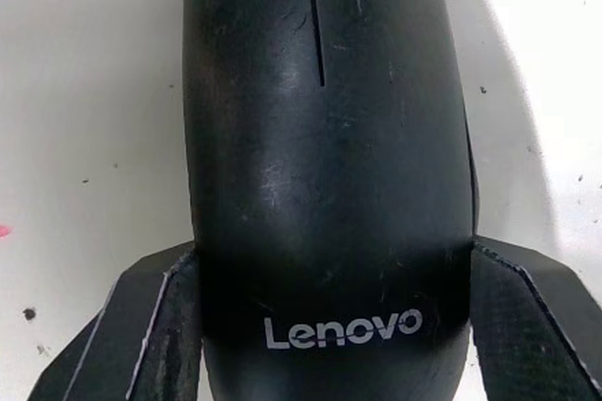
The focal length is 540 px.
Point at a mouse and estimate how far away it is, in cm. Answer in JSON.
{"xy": [331, 178], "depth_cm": 8.6}
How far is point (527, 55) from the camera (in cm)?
13.2
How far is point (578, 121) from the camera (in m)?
0.132
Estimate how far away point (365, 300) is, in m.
0.084
